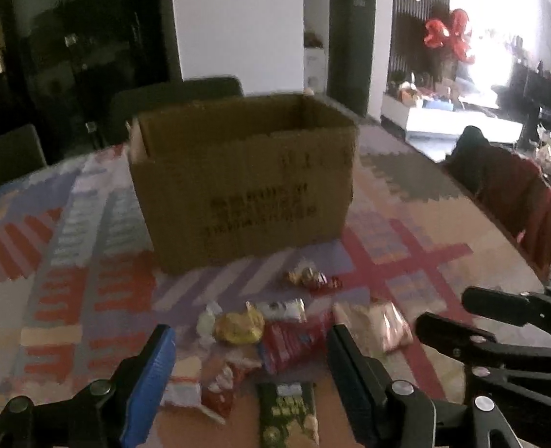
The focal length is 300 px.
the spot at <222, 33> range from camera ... 116.1 cm
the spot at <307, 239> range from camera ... 36.8 cm
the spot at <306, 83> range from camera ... 341.2 cm
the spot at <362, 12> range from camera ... 238.9 cm
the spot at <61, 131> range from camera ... 126.4 cm
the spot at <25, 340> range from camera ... 24.2 cm
